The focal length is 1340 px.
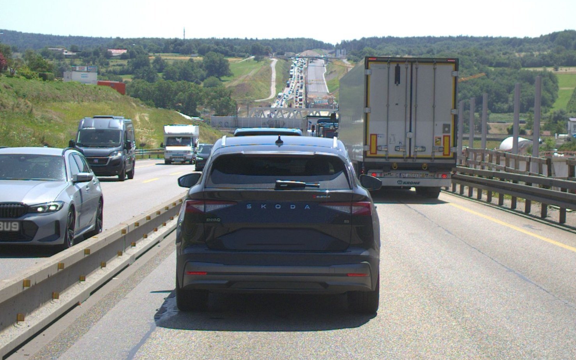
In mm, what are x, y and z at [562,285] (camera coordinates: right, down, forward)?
(3106, 1182, 15152)

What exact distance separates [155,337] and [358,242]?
1825 mm

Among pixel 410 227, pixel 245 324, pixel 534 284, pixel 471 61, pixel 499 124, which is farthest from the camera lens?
pixel 499 124

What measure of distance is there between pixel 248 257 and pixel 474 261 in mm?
7818

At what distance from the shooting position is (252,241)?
10.8 metres

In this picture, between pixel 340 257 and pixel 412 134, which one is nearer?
pixel 340 257

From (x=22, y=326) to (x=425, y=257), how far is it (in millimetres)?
9644

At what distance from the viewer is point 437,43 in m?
36.7

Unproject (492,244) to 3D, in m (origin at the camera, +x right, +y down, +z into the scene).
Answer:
(3.26, 1.02, 21.30)

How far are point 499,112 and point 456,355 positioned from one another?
6093 cm

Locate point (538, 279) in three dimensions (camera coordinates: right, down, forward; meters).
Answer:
(2.96, 1.17, 15.85)

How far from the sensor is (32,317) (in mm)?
10120

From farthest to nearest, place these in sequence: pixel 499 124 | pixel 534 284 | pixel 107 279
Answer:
pixel 499 124
pixel 534 284
pixel 107 279

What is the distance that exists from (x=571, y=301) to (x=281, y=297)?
12.8ft

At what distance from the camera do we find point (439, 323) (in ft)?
38.6

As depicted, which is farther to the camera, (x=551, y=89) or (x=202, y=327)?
(x=551, y=89)

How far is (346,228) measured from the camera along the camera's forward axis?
1092 centimetres

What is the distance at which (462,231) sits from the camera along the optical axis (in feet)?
79.9

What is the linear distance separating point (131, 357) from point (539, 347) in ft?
10.4

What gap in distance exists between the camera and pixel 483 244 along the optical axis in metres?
21.4

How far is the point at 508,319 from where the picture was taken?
39.6 ft

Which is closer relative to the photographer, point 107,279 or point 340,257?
point 340,257

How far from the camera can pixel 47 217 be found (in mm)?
18463
